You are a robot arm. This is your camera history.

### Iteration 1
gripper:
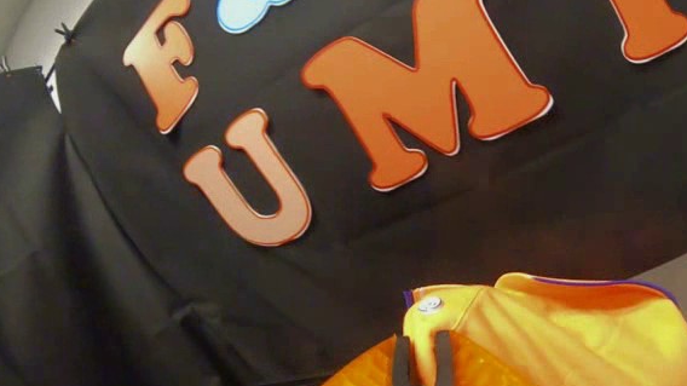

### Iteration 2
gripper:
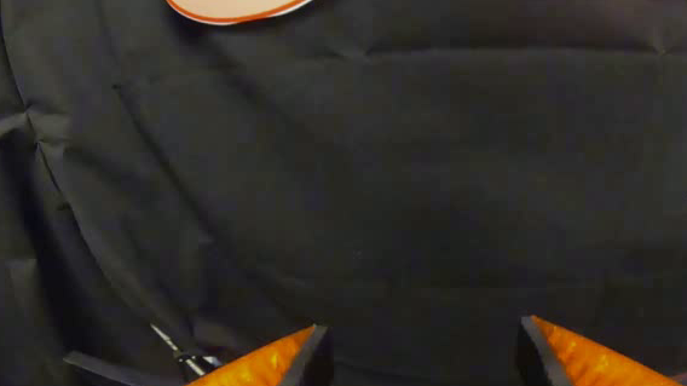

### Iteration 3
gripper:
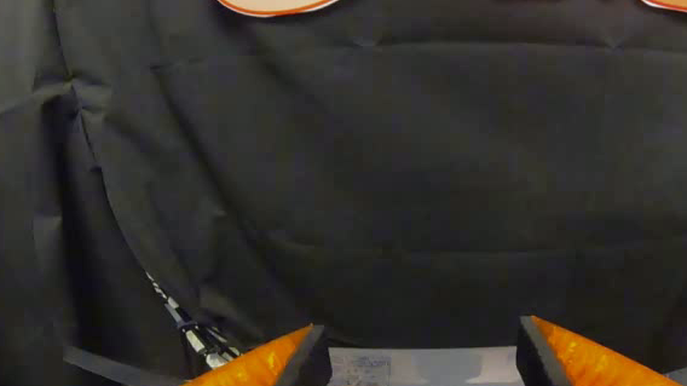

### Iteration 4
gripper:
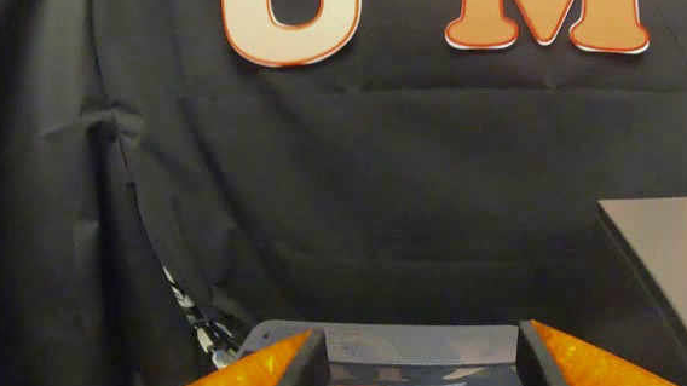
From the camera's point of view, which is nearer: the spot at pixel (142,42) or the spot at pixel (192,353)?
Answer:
spot at pixel (142,42)
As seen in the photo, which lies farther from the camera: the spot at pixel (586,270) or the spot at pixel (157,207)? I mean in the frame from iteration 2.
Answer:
spot at pixel (157,207)
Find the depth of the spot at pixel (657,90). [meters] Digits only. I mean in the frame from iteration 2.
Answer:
0.33
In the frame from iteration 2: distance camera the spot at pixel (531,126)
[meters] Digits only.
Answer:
0.40
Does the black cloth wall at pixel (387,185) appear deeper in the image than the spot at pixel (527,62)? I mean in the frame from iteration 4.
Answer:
yep
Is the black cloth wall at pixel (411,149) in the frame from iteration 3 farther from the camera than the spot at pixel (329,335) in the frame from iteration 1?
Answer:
nope
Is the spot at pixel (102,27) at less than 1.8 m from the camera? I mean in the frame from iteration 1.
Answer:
yep
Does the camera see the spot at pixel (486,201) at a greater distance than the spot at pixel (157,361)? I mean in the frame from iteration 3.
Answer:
nope
